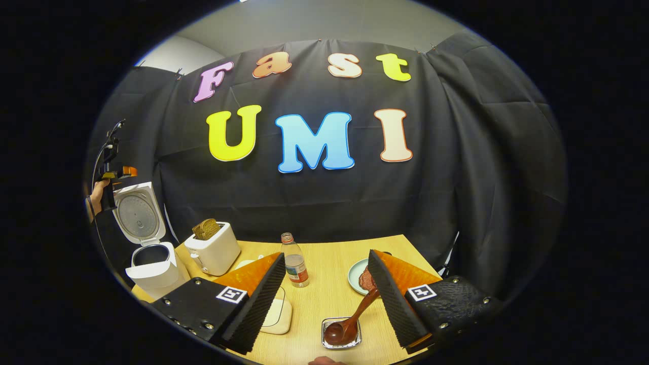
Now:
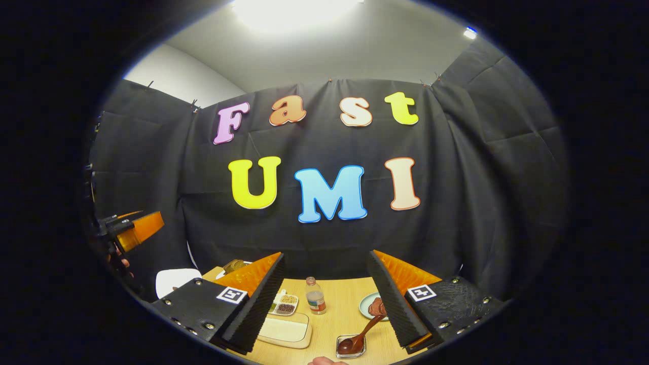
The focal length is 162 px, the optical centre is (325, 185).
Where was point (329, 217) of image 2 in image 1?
[312, 166]
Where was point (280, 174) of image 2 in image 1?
[260, 122]
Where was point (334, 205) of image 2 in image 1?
[318, 152]
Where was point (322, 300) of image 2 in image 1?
[302, 266]
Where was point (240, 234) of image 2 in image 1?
[216, 193]
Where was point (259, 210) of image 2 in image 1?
[236, 162]
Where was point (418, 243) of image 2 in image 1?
[410, 202]
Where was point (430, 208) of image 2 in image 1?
[423, 164]
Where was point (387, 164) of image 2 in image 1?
[377, 114]
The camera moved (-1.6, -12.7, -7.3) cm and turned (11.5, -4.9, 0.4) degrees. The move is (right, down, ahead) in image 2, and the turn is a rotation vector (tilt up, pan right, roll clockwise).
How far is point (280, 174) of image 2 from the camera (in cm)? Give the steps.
In image 1: (260, 122)
Lens distortion: too large to triangulate
Estimated depth ≈ 82.8 cm
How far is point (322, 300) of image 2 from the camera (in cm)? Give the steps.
In image 1: (302, 266)
Lens distortion: too large to triangulate
Estimated depth ≈ 42.9 cm
